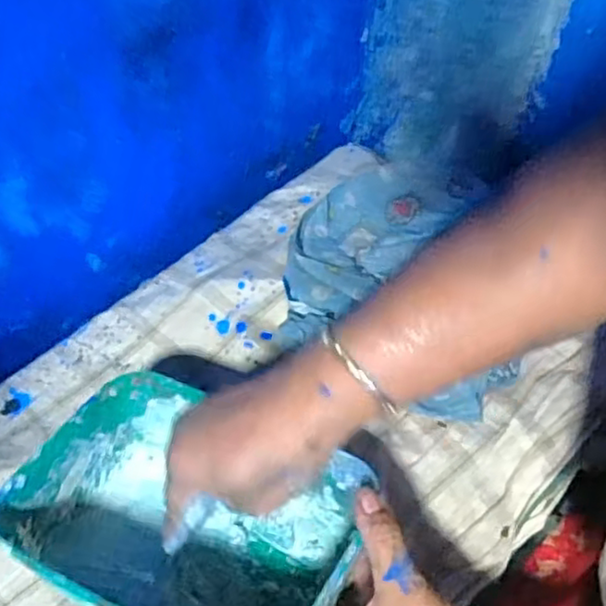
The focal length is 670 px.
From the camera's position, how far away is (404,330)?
12.42 inches

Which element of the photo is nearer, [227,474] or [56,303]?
[227,474]

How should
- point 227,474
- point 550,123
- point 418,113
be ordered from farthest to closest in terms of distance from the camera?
1. point 550,123
2. point 418,113
3. point 227,474

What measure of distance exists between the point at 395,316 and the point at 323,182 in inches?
13.79

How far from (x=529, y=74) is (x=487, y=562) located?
817 mm

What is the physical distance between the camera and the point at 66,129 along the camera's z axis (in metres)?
0.549

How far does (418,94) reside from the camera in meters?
0.897

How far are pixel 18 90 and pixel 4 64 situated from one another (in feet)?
0.071

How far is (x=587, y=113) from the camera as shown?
108.7 centimetres

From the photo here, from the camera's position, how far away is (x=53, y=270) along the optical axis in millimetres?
609

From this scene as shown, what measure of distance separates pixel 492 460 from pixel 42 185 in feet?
1.371

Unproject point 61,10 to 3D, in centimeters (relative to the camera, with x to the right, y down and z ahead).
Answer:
(-17.5, -21.1, 49.4)

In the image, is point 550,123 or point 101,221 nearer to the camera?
point 101,221

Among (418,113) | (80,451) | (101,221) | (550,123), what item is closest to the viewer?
(80,451)

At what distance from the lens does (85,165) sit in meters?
0.582

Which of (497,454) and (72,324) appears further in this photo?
(72,324)

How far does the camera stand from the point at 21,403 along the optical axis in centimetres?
53.2

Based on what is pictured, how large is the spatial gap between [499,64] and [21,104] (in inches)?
28.35

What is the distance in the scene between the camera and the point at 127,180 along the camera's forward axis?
627 mm

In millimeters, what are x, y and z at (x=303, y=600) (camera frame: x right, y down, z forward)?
(1, 189, 415)

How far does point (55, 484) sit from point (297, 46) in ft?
1.587

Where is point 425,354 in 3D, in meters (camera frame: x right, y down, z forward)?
(0.058, 0.025, 0.315)

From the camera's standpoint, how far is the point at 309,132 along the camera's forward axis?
774 millimetres
